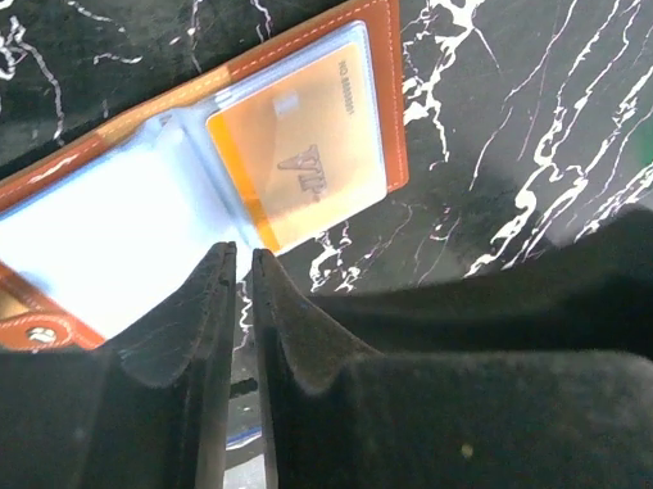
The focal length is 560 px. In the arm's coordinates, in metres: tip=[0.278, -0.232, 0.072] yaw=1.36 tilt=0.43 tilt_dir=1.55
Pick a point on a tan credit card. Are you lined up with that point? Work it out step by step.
Tan credit card: at (294, 135)
Where the gripper would land: (183, 149)
Error right in the picture ~ 0.039 m
Error up in the picture ~ -0.004 m
Picture right, in the arm's axes = (cos(yaw), sin(yaw)) = (cos(1.36), sin(1.36)) = (0.209, 0.978)
Picture up, in the arm's axes = (-sin(yaw), cos(yaw)) = (-0.978, 0.209)
Move = error right * picture right + error up * picture up = 0.039 * (0.209, 0.978) + (-0.004) * (-0.978, 0.209) = (0.012, 0.037) m
New position = tip + move = (0.278, -0.232) + (0.012, 0.037) = (0.290, -0.195) m
Length of the move = sqrt(0.012**2 + 0.037**2) = 0.039 m
Lined up (within 0.02 m)? 0.039 >= 0.02, so no
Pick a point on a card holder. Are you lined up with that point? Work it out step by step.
Card holder: at (241, 161)
Where the gripper would land: (183, 149)
Error right in the picture ~ 0.020 m
Error up in the picture ~ -0.010 m
Picture right, in the arm's axes = (cos(yaw), sin(yaw)) = (cos(1.36), sin(1.36)) = (0.209, 0.978)
Picture up, in the arm's axes = (-sin(yaw), cos(yaw)) = (-0.978, 0.209)
Move = error right * picture right + error up * picture up = 0.020 * (0.209, 0.978) + (-0.010) * (-0.978, 0.209) = (0.014, 0.017) m
New position = tip + move = (0.278, -0.232) + (0.014, 0.017) = (0.292, -0.215) m
Length of the move = sqrt(0.014**2 + 0.017**2) = 0.022 m
Lined up (within 0.02 m)? 0.022 >= 0.02, so no
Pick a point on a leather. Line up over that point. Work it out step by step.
Leather: at (12, 312)
Where the gripper would land: (183, 149)
Error right in the picture ~ -0.067 m
Error up in the picture ~ -0.043 m
Picture right, in the arm's axes = (cos(yaw), sin(yaw)) = (cos(1.36), sin(1.36)) = (0.209, 0.978)
Picture up, in the arm's axes = (-sin(yaw), cos(yaw)) = (-0.978, 0.209)
Move = error right * picture right + error up * picture up = -0.067 * (0.209, 0.978) + (-0.043) * (-0.978, 0.209) = (0.028, -0.075) m
New position = tip + move = (0.278, -0.232) + (0.028, -0.075) = (0.306, -0.307) m
Length of the move = sqrt(0.028**2 + (-0.075)**2) = 0.080 m
Lined up already (within 0.02 m)? 0.080 >= 0.02, so no
